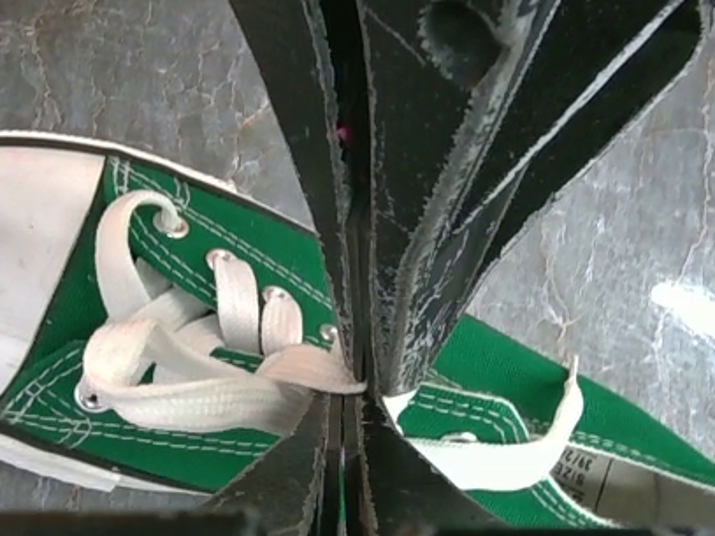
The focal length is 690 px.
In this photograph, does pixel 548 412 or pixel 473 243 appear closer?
pixel 473 243

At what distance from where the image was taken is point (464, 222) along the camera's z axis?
92 millimetres

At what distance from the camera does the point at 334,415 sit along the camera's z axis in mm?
116

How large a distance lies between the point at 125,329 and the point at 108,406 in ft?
0.07

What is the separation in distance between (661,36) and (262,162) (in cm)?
15.3

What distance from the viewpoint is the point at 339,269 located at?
0.361 feet

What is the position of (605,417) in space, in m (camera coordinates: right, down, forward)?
(0.074, 0.044, 0.203)

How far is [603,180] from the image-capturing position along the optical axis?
0.935ft

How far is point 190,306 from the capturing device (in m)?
0.17

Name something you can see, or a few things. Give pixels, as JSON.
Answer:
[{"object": "white lace", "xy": [202, 392]}]

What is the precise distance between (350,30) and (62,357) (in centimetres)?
11.1

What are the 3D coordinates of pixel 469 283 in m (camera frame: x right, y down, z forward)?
(0.019, 0.003, 0.115)

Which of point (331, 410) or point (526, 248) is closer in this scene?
point (331, 410)

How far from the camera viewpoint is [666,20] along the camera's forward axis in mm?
97

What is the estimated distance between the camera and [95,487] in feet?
0.59

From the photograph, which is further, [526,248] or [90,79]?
[526,248]

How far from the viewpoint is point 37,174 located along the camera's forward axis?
17.3 cm
